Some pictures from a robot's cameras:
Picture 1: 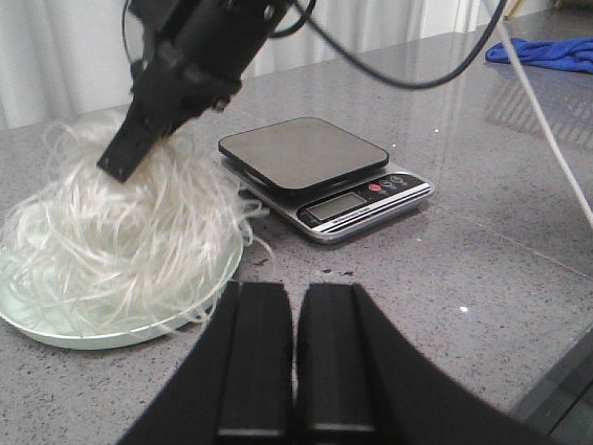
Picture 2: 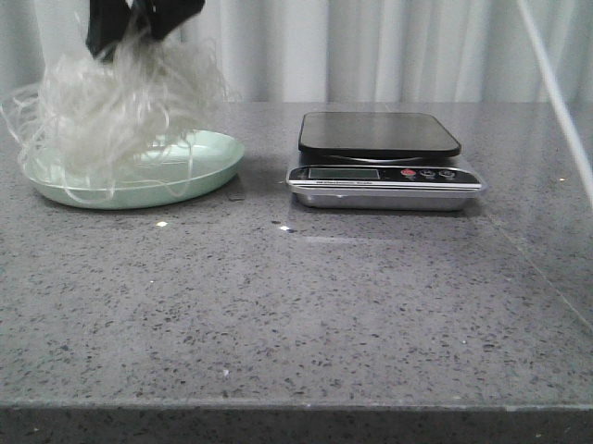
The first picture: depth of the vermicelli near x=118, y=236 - 33.0 centimetres
